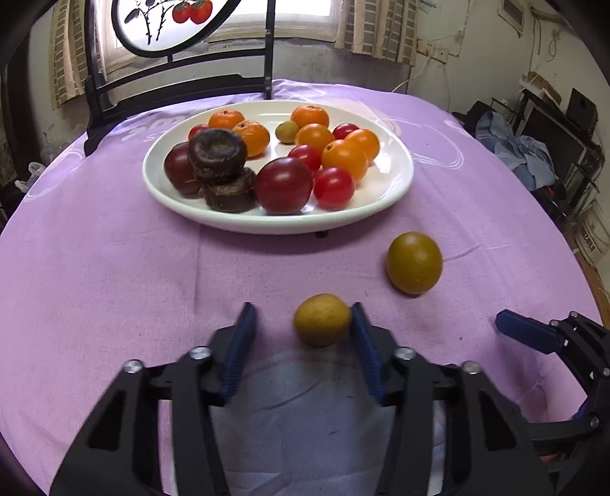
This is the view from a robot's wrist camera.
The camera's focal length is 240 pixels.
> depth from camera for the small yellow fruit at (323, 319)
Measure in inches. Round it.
Close to 4 inches.
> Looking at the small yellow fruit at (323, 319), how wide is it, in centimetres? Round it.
Just about 3 centimetres.
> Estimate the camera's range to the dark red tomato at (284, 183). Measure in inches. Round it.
The camera is 6 inches from the dark red tomato at (284, 183).
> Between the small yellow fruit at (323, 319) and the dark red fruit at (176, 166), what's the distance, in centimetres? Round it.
14 centimetres
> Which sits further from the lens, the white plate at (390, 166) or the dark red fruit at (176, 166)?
Probably the white plate.
